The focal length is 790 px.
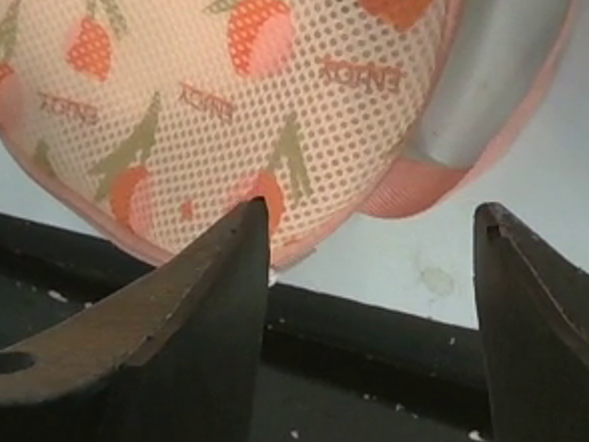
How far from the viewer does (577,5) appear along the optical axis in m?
0.192

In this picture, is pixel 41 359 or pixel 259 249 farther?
pixel 259 249

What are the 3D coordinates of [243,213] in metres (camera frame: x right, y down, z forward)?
(-0.009, -0.002, 0.138)

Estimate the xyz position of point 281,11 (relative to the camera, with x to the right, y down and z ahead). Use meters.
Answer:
(-0.003, -0.055, 0.201)

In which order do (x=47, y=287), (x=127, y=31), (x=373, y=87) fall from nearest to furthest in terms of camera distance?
(x=373, y=87) < (x=127, y=31) < (x=47, y=287)

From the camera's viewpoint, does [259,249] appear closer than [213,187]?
Yes

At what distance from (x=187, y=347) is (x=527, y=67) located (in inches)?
5.98

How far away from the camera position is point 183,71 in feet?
0.775

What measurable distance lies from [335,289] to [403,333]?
0.030m

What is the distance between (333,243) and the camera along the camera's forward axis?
0.284 m

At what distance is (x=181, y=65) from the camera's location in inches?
9.29

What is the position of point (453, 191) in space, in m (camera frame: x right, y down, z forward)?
(0.049, -0.009, 0.237)

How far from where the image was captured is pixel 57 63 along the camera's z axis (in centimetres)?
26.0

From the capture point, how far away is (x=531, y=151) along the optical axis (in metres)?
0.219

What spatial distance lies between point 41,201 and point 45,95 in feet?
0.465

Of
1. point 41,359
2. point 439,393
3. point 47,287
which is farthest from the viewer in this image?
point 47,287

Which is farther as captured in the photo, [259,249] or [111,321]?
[259,249]

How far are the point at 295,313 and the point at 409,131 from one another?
128mm

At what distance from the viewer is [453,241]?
250 millimetres

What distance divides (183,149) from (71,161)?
4.9 cm

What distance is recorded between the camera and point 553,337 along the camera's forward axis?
82 mm

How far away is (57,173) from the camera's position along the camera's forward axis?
0.915ft

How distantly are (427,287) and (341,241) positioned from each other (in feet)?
0.118
